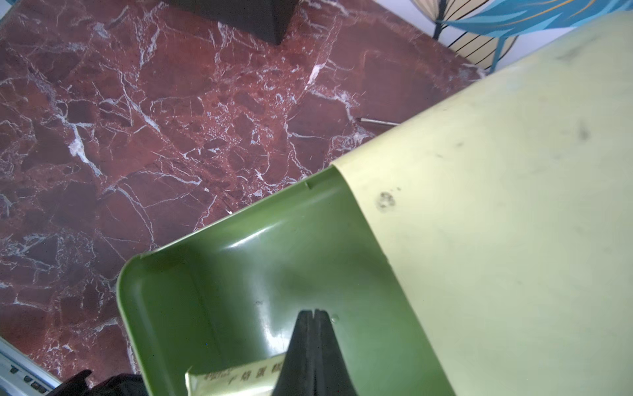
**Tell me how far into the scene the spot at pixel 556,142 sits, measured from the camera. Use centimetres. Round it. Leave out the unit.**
11

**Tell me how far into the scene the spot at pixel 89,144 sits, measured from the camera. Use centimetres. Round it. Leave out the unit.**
34

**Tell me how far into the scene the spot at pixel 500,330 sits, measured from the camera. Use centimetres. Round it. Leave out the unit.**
10

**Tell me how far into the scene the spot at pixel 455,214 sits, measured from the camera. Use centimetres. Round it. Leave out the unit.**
11

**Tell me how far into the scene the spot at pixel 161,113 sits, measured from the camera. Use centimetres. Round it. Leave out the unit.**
35

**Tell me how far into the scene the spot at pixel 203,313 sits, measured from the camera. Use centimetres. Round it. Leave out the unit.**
17

